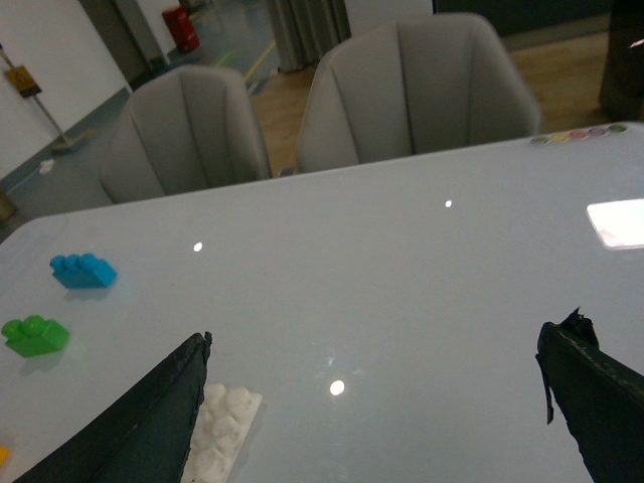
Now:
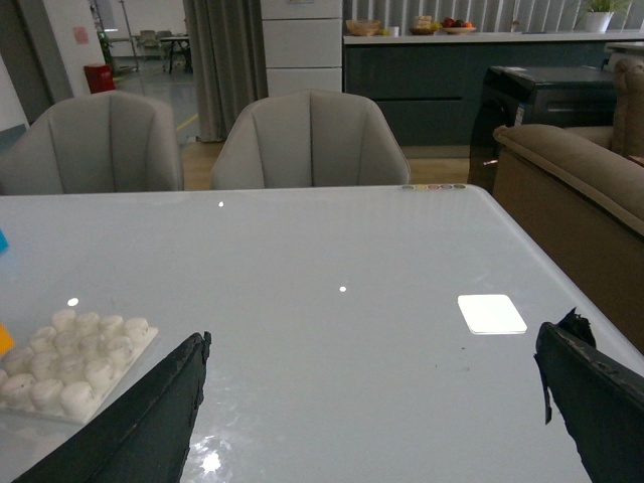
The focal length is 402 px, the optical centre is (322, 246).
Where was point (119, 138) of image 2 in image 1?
[197, 120]
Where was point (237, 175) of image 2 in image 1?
[324, 147]
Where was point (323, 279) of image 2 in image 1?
[441, 307]
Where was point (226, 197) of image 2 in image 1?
[315, 184]
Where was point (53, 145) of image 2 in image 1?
[140, 137]
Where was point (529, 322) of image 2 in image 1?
out of view
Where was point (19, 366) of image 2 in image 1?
hidden
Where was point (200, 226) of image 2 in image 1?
[292, 230]
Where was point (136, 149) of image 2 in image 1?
[215, 130]
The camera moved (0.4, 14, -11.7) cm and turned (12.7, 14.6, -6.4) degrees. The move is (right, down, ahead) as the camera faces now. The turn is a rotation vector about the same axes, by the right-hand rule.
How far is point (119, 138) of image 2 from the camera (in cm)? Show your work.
Same point in image 1: (197, 120)
Lens distortion: small
With the camera's turn undone = (197, 120) rotated by (-12.7, -14.6, 6.4) degrees = (94, 185)
Parallax in y = 185 - 138 = 47 px
Pixels from centre = 185 - 246 = -61 px
Depth = (focal length * move down - pixels from centre * move ahead) / parallax = (402 * 14 - (-61) * (-11.7)) / 47 = (5628 - 713.7) / 47 = 4914.3 / 47 = 104.6 cm
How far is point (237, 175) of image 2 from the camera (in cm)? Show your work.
Same point in image 1: (324, 147)
Lens distortion: small
With the camera's turn undone = (324, 147) rotated by (-12.7, -14.6, 6.4) degrees = (227, 232)
Parallax in y = 232 - 175 = 57 px
Pixels from centre = 232 - 246 = -14 px
Depth = (focal length * move down - pixels from centre * move ahead) / parallax = (402 * 14 - (-14) * (-11.7)) / 57 = (5628 - 163.8) / 57 = 5464.2 / 57 = 95.9 cm
